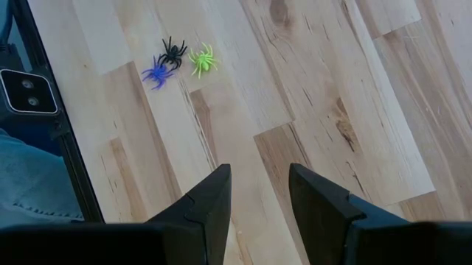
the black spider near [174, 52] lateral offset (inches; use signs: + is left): 3.1
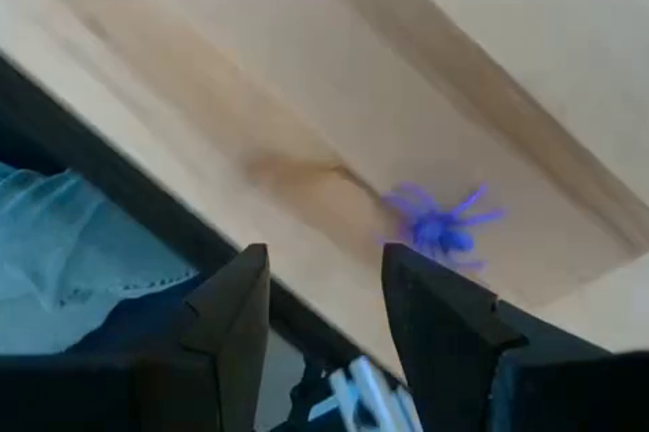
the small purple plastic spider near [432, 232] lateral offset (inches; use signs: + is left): -1.2
